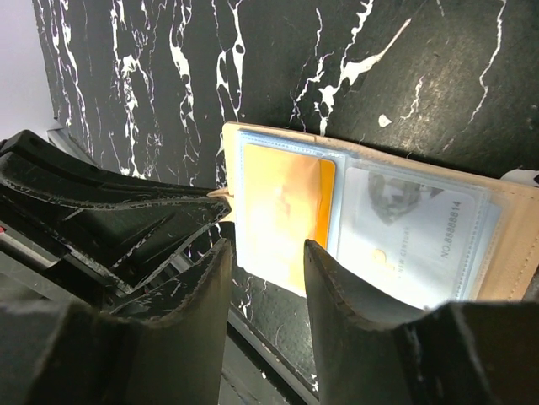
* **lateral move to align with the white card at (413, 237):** 6.2 cm right
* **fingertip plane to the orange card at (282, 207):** 3.8 cm
